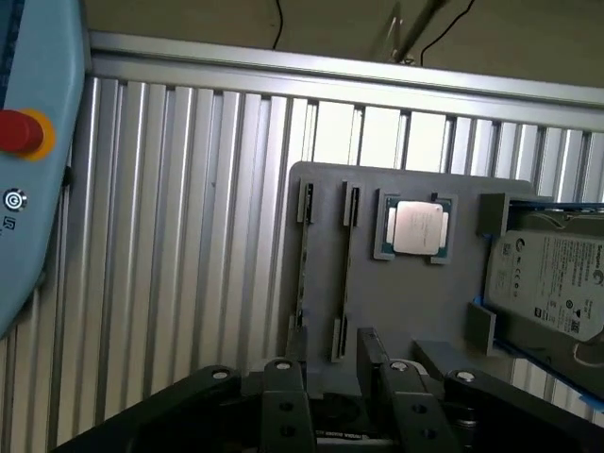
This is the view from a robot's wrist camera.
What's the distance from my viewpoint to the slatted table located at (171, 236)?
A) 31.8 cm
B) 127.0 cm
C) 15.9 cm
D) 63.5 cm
A
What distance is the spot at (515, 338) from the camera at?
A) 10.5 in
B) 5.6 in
A
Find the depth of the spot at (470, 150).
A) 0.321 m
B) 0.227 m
A
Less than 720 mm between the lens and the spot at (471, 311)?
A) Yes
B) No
A
